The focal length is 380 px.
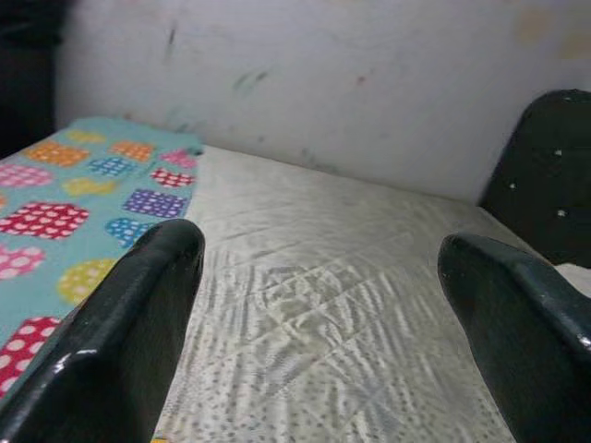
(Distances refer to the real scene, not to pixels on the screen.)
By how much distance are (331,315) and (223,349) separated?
22.5 centimetres

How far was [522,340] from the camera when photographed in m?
0.069

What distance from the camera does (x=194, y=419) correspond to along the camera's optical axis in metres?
0.465

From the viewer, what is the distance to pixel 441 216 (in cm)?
140.8

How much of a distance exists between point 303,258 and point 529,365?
31.97 inches

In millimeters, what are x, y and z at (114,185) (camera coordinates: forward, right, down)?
(952, -476, -88)

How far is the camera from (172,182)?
1.069 meters

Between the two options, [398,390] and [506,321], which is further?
[398,390]

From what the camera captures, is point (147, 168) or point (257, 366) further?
point (147, 168)

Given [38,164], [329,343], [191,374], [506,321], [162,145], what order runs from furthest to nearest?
[162,145], [38,164], [329,343], [191,374], [506,321]

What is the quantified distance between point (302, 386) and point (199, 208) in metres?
0.570

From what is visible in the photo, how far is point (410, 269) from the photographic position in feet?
3.173

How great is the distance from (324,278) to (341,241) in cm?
20.7

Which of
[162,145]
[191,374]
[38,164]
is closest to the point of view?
[191,374]

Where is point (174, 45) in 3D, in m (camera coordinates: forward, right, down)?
(1.344, -0.456, -0.632)

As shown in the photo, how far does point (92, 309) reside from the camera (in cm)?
6.1

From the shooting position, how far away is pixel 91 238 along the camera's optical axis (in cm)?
73.6

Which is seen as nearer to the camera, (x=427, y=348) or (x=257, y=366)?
(x=257, y=366)

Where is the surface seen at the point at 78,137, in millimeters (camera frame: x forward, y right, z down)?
(1150, -685, -258)

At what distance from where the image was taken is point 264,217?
1.024 m

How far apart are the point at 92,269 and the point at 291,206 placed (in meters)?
0.603

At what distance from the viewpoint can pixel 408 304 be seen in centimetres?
81.6

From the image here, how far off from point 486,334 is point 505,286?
0.014m
